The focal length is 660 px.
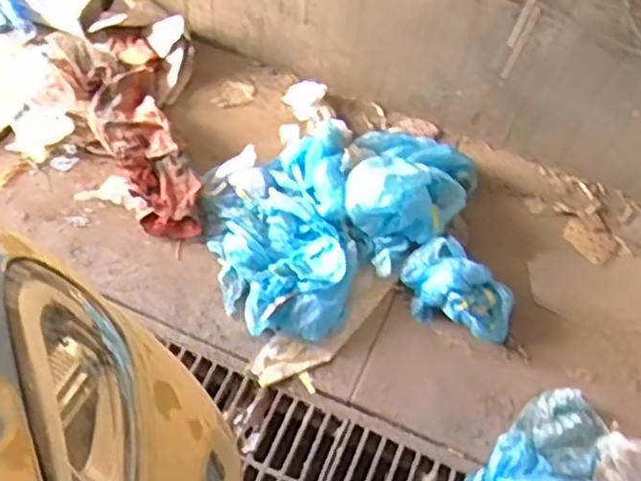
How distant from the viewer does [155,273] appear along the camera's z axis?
5.444ft

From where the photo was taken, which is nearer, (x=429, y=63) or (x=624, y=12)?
(x=624, y=12)

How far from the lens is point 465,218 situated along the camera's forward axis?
1.72 m

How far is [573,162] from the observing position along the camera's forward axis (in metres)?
1.84

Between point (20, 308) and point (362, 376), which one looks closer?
point (20, 308)

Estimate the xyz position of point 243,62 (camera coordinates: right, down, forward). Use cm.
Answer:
(-24.3, -56.0, 208.1)

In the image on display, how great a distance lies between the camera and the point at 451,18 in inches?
63.89

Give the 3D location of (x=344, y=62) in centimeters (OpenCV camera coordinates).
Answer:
(6.8, -50.8, 189.2)

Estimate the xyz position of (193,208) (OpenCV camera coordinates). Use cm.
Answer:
(-32.8, -8.4, 171.0)

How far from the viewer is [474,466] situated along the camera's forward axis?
56.76 inches

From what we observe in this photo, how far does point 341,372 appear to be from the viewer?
5.043 ft

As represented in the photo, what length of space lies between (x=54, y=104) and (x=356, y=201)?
3.121 ft

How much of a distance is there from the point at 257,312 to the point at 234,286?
104 mm

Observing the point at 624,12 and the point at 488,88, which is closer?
the point at 624,12

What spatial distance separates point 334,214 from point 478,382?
0.53 m

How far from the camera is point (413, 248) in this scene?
166.1cm

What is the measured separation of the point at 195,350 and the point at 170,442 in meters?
0.71

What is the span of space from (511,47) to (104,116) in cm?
110.5

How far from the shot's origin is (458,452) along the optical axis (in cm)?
145.8

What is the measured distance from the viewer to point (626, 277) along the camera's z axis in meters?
1.70

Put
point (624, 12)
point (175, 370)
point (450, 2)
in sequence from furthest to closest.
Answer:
point (450, 2), point (624, 12), point (175, 370)

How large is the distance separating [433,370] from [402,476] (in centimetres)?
25.8

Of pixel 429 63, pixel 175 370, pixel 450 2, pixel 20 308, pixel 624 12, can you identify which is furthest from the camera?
pixel 429 63
